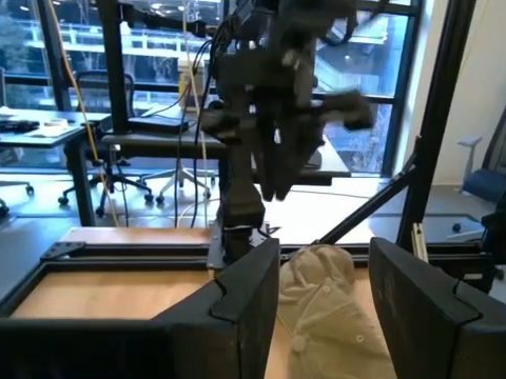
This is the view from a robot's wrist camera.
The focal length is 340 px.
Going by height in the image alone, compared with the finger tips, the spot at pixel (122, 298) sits lower.
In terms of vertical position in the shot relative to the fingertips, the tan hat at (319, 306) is further down.
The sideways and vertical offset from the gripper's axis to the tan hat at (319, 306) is 1.7 centimetres right and 20.8 centimetres down.
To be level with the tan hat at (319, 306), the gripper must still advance 23.5 centimetres.
